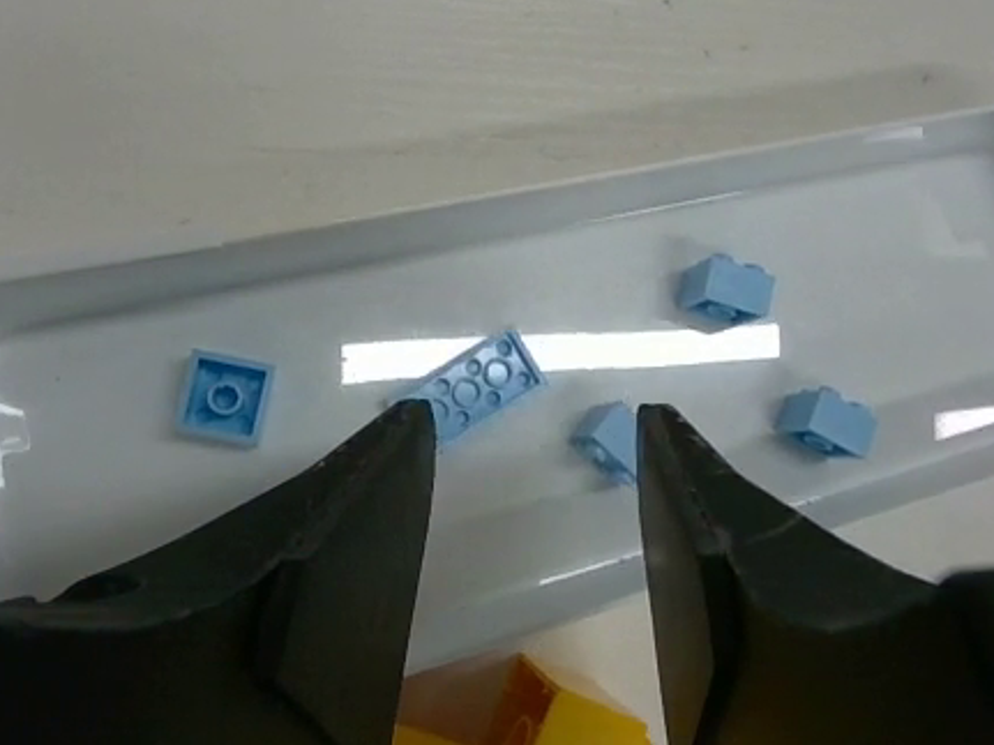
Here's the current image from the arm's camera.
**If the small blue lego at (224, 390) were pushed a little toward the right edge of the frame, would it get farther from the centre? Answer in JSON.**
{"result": "no"}

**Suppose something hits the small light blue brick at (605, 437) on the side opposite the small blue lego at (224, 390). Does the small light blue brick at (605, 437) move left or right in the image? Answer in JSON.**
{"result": "left"}

